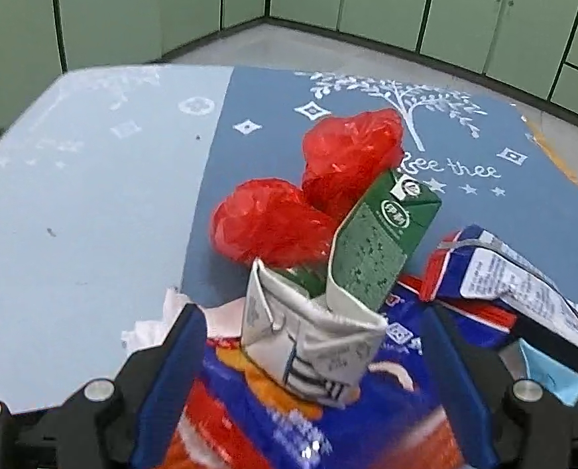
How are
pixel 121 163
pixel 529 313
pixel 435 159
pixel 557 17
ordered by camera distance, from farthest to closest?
pixel 557 17 → pixel 435 159 → pixel 121 163 → pixel 529 313

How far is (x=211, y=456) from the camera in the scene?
4.72 inches

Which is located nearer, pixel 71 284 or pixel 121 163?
pixel 71 284

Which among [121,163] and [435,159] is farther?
[435,159]

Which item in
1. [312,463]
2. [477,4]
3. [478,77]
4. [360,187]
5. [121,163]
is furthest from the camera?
[478,77]

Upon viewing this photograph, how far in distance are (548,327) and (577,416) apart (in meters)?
0.096

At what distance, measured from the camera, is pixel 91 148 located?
11.55 inches

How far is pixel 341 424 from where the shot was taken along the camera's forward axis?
117 mm

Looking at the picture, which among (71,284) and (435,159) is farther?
(435,159)

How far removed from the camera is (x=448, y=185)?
0.950 feet

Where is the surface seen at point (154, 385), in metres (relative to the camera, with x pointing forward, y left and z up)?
(0.080, 0.029, -0.032)

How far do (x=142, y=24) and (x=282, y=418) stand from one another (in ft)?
5.647

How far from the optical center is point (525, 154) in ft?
1.097

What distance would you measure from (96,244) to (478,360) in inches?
8.41

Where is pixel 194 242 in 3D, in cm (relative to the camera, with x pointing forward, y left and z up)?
(23.2, 5.4, -0.5)

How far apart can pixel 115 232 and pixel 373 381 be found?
175mm

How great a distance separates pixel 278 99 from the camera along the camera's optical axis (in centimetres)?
36.3

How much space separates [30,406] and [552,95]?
2188 millimetres

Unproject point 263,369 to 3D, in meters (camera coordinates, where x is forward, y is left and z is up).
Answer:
(0.136, 0.009, -0.047)

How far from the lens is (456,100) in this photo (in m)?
0.406

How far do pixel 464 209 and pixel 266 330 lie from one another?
0.648 feet

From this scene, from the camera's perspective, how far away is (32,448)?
0.061m

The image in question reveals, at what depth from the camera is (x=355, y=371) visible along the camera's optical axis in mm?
117
